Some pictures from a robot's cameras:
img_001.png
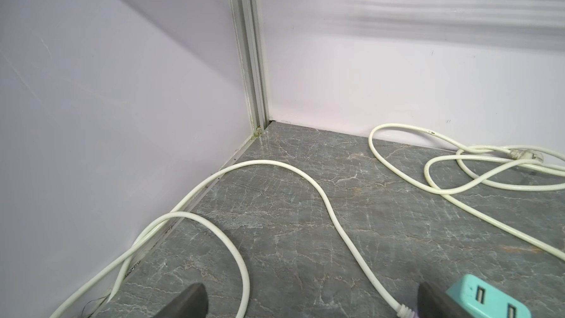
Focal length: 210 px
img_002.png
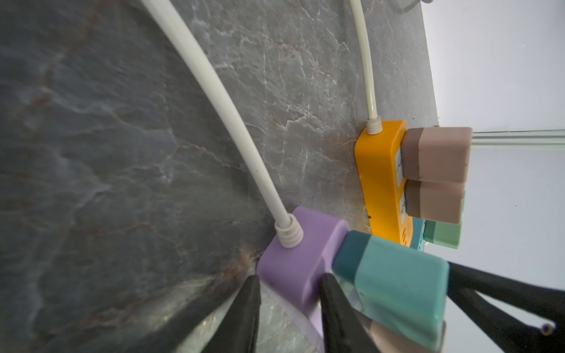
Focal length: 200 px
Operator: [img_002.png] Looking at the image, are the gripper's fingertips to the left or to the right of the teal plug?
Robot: left
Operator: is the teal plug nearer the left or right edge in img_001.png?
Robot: right
